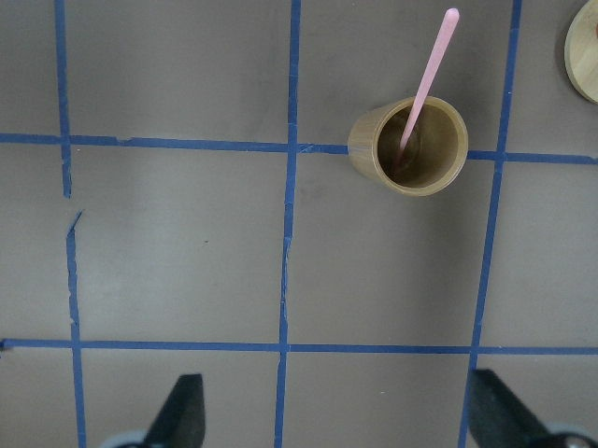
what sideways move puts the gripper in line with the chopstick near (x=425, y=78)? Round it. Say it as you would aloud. right by eight centimetres
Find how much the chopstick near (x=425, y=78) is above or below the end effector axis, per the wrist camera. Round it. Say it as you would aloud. up by fifteen centimetres
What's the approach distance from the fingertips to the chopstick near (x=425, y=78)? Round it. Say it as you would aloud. eighteen centimetres
